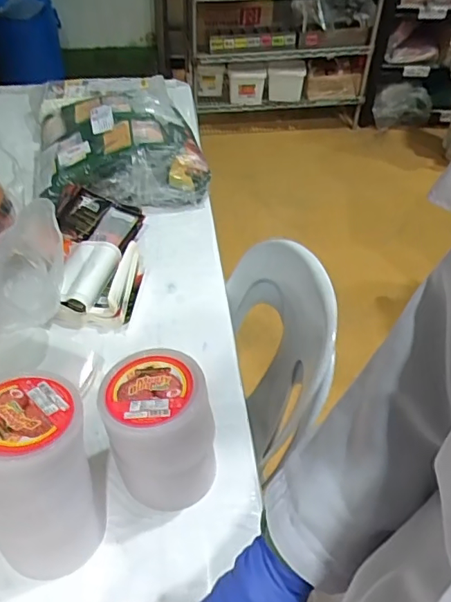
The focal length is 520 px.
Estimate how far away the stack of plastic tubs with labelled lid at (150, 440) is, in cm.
61.2
